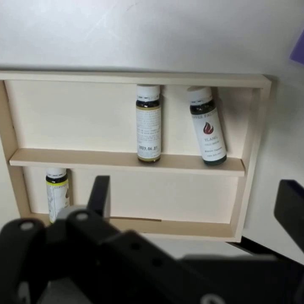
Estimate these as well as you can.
how wide would u say the yellowish-banded bottle at column 149, row 131 is
(A) 0.024 m
(B) 0.008 m
(C) 0.014 m
(D) 0.043 m
=> (A)
Tell me the distance from the viewpoint to the green-bottomed bottle at column 209, row 131.
(A) 0.125 m
(B) 0.288 m
(C) 0.082 m
(D) 0.190 m
=> (B)
How long is the yellowish-banded bottle at column 149, row 131 at its longest point?
(A) 0.149 m
(B) 0.078 m
=> (B)
